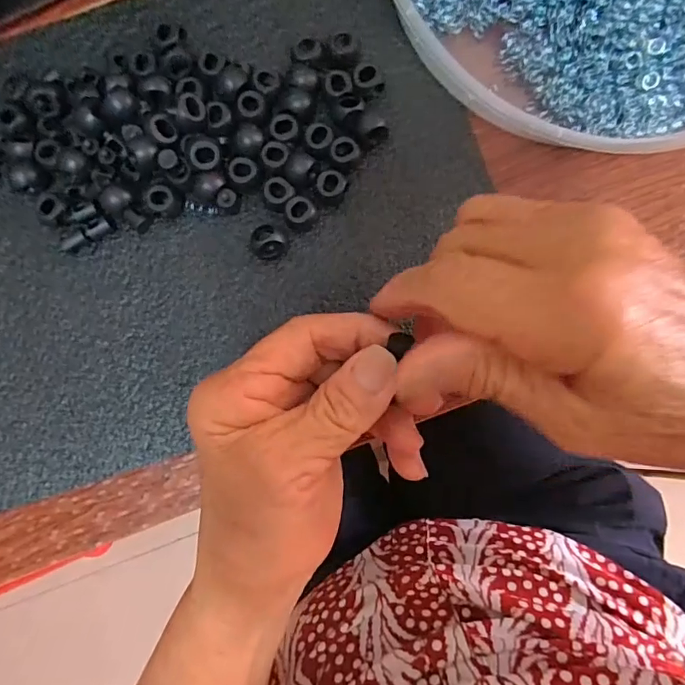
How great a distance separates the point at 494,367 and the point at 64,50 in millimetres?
280

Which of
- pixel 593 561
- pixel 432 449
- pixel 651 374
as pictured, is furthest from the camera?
pixel 432 449

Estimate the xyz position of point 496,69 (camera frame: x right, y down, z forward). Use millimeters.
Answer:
(81, -144, 254)

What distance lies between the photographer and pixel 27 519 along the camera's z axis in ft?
0.855

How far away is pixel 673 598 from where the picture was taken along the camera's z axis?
291 millimetres

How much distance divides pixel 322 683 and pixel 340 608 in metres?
0.038

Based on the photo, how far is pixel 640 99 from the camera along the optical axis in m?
0.232

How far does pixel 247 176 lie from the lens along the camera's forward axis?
0.803 ft

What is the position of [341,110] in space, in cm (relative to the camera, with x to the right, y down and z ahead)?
(0.0, -11.7, 24.2)

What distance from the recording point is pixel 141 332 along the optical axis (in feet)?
0.835

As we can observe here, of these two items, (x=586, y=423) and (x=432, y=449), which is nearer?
(x=586, y=423)

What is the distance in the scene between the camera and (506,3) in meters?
0.249

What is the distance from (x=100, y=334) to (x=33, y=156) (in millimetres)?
98

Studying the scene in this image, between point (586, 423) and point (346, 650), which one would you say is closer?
point (586, 423)

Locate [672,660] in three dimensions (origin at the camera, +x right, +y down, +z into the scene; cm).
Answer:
(18.1, 17.4, 26.3)

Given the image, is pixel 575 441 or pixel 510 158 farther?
pixel 510 158

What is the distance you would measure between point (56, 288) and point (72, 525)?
0.128m

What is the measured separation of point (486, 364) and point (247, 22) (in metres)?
0.233

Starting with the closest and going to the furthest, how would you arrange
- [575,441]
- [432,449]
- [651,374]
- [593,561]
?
[651,374] < [575,441] < [593,561] < [432,449]

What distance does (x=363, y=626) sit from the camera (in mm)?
277

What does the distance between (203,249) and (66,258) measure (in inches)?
2.86

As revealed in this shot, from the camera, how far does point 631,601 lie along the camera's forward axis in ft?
0.911

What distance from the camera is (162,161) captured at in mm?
234
